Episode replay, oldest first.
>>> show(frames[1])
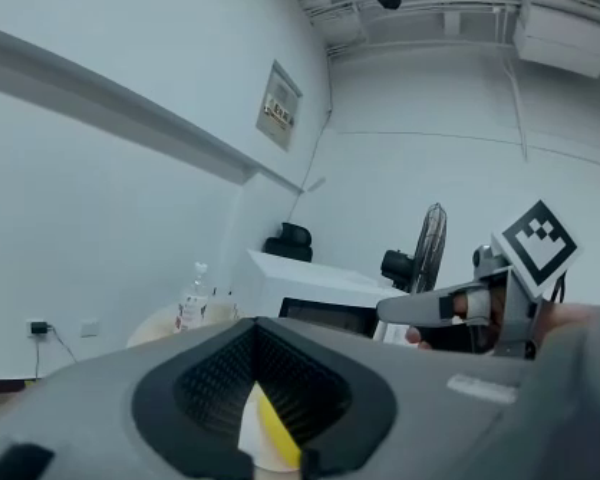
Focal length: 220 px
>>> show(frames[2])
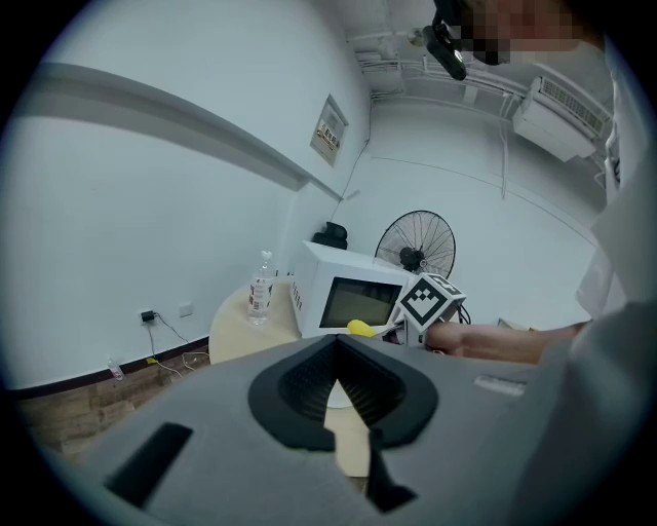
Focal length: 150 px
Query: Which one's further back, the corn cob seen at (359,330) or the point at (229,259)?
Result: The point at (229,259)
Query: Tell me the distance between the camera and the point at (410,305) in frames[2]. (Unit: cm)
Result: 21.1 centimetres
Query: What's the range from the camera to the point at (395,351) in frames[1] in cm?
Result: 8.3 centimetres
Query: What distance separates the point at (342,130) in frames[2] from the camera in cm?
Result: 134.8 centimetres
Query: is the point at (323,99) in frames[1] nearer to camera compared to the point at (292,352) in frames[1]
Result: No
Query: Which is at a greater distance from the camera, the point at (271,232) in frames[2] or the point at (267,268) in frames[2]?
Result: The point at (271,232) in frames[2]
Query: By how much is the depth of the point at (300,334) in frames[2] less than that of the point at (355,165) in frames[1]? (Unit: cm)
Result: 141.3 centimetres
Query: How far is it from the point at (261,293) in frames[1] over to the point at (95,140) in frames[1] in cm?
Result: 92.5 centimetres
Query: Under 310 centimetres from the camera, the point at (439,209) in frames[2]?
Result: Yes
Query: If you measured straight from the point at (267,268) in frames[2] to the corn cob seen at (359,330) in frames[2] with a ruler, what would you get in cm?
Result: 29.2 centimetres
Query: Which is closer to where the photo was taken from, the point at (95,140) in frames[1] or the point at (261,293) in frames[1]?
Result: The point at (261,293) in frames[1]
